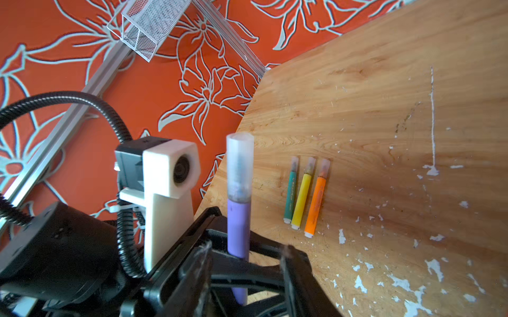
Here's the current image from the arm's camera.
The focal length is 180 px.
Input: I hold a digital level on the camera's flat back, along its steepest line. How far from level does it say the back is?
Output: ~56 degrees
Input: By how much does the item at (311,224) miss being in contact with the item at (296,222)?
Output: ~1.9 centimeters
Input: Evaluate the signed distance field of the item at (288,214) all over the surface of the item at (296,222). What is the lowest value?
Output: ~1.0 centimeters
